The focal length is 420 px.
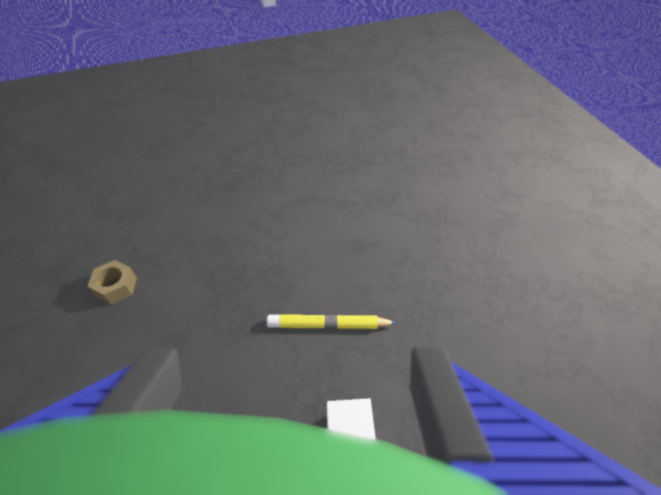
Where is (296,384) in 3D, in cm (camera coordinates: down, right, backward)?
(10.7, -2.6, -33.3)

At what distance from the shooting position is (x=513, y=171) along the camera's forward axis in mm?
493

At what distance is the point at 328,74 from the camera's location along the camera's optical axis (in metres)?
0.62

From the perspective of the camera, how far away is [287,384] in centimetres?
33.3

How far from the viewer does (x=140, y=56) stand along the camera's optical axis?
1.97 metres

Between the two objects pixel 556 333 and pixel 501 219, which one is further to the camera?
pixel 501 219

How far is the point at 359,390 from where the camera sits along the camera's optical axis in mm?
331

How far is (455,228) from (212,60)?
454 millimetres

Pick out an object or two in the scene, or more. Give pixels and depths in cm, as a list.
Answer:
- cube (351,418): 28.9 cm
- nut (108,275): 38.6 cm
- pen (326,322): 35.7 cm

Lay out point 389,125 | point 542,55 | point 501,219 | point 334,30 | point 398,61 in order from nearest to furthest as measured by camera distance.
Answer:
point 501,219 < point 389,125 < point 398,61 < point 334,30 < point 542,55

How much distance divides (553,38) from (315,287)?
2350mm

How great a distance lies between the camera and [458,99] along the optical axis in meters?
0.58

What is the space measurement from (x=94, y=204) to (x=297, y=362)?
28.4 cm

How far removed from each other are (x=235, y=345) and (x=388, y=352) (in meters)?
0.13

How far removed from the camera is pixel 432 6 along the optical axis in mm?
2353

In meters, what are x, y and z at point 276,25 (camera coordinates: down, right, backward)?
(-1.146, -0.279, -2.187)

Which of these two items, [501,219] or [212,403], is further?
[501,219]

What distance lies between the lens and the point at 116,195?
460 mm
